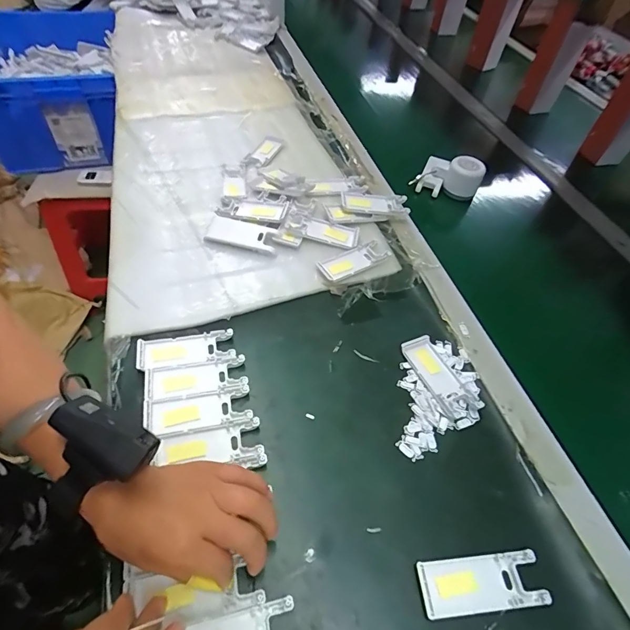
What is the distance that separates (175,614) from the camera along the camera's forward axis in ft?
1.006

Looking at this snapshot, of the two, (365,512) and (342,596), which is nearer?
(342,596)

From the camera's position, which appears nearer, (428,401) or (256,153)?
(428,401)

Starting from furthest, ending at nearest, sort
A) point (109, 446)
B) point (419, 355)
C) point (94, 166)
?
point (94, 166) > point (419, 355) > point (109, 446)

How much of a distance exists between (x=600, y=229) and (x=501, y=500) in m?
0.544

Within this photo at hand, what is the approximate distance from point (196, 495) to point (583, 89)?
1290mm

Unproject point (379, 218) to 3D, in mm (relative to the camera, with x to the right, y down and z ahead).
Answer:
(99, -148, 612)

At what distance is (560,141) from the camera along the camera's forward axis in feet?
2.672

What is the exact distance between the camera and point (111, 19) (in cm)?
117.2

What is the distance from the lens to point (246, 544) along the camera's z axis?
0.287 meters

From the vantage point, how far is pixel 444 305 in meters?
0.526

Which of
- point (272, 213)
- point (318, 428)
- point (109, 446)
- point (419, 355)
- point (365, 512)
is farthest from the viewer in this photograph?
point (272, 213)

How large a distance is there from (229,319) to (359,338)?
0.162m

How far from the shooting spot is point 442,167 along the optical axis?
0.681 metres

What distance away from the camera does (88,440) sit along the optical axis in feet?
0.888

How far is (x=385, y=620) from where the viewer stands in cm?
32.5

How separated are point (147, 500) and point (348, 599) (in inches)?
7.33

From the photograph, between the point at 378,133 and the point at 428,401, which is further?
the point at 378,133

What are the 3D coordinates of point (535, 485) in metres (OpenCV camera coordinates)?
(0.215, 0.166, 0.390)

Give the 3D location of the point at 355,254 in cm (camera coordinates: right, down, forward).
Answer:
(5.7, -8.6, 56.5)

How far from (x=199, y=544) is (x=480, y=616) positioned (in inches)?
9.36

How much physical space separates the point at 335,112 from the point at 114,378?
27.04 inches

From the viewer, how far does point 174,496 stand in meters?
0.293
